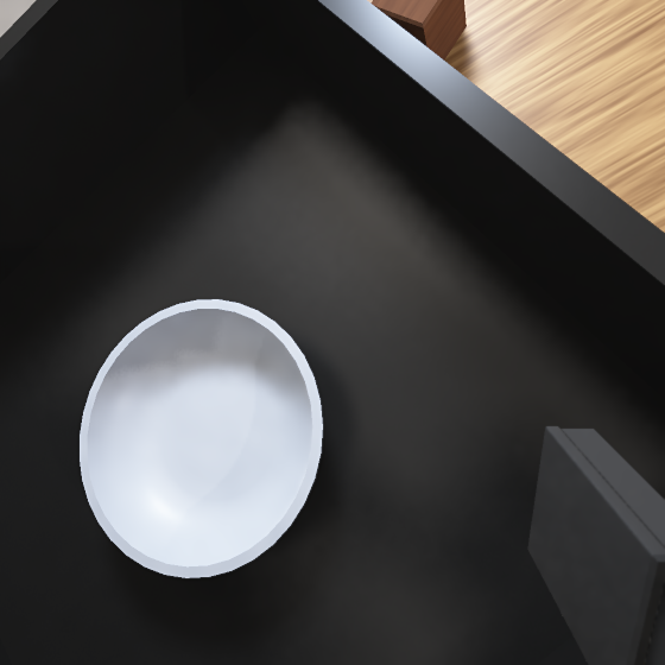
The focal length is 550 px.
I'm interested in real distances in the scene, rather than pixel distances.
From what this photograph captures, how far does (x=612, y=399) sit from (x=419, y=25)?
0.125m

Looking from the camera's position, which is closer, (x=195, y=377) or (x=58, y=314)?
(x=195, y=377)

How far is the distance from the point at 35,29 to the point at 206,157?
6.6 cm

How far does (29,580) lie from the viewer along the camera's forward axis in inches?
7.63

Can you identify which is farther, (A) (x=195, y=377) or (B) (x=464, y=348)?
(A) (x=195, y=377)

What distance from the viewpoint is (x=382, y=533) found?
0.162 m

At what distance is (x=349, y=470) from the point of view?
6.65 inches

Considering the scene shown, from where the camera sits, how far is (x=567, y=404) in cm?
15.5

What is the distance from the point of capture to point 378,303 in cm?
17.8

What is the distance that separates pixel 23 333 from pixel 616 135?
0.225 m

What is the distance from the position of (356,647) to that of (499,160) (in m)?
0.136

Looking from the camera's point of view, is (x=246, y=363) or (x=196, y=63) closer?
(x=246, y=363)

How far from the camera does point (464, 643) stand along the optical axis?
0.491 feet

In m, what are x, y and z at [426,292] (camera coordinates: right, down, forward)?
(0.030, -0.013, 0.174)

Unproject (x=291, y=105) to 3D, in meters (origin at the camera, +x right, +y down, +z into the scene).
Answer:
(-0.015, -0.084, 0.205)

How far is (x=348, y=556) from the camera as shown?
16.3 cm

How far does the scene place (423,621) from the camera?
0.154m
